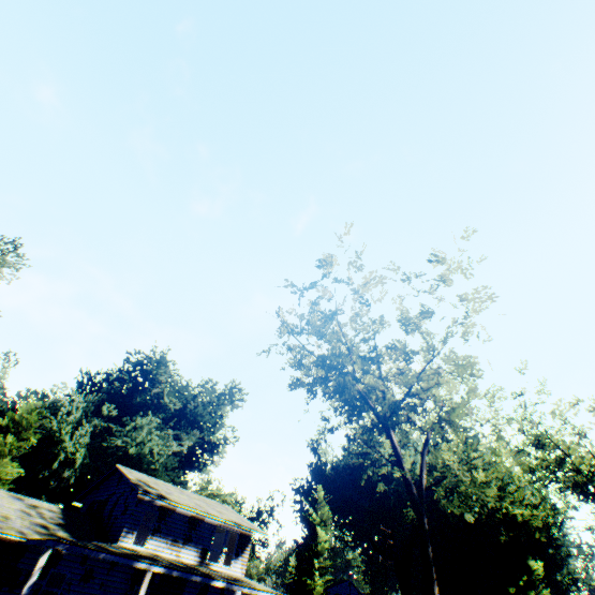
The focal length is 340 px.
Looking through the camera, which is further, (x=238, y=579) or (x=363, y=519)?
(x=363, y=519)

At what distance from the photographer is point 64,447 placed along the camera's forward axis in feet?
114

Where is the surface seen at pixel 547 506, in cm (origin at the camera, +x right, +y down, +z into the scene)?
(3909, 3301, 5244)

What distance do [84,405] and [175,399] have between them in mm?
9979

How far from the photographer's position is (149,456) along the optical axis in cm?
3682

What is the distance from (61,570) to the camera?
1906 centimetres

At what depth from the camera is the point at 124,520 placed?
73.3 ft

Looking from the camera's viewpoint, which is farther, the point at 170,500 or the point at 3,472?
the point at 3,472

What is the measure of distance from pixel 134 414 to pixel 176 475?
11175 mm

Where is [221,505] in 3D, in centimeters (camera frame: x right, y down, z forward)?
(-669, 1872, 3073)

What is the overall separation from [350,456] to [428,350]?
58.6 m

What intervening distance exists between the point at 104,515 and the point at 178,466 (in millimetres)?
15308

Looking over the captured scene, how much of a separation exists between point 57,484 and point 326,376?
32.6 metres

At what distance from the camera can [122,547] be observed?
2026 centimetres

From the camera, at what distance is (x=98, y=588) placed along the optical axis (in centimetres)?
1983

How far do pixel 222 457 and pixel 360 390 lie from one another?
2973 centimetres

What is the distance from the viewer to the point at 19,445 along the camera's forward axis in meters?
31.9

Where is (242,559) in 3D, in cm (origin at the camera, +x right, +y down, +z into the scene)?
(-409, 2010, 2625)

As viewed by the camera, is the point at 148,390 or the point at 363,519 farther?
the point at 363,519

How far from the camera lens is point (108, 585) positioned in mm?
20178

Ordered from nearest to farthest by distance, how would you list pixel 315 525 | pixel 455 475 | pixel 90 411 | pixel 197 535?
1. pixel 197 535
2. pixel 90 411
3. pixel 315 525
4. pixel 455 475

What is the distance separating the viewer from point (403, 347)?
20465 millimetres

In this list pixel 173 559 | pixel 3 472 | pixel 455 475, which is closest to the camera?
pixel 173 559
